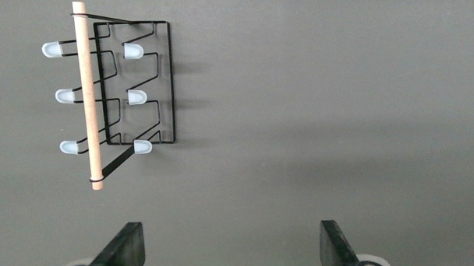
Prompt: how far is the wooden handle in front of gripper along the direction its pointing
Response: 218 mm

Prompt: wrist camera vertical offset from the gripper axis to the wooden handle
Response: 191 mm up

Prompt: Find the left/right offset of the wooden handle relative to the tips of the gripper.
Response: 201 mm to the left

